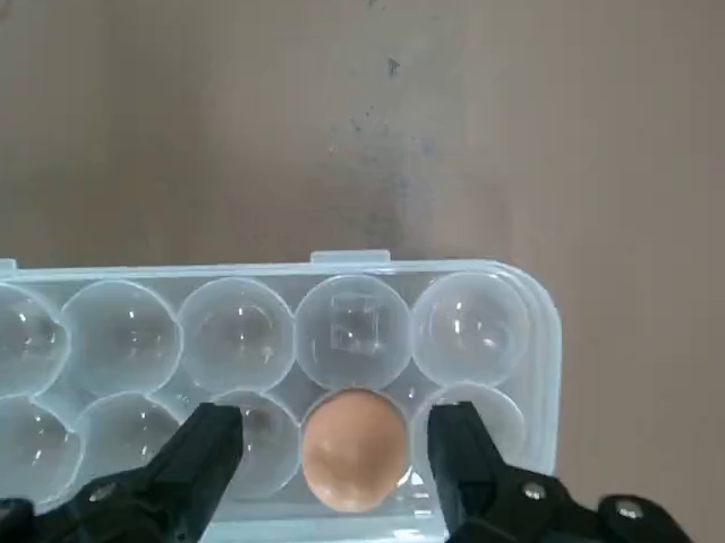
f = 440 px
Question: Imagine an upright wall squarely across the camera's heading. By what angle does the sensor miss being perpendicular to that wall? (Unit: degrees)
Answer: 6

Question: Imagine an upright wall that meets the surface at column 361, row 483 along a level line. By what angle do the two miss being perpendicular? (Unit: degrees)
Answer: 15

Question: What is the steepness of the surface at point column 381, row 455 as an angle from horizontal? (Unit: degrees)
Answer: 36

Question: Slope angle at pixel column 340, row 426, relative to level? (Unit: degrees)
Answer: 48

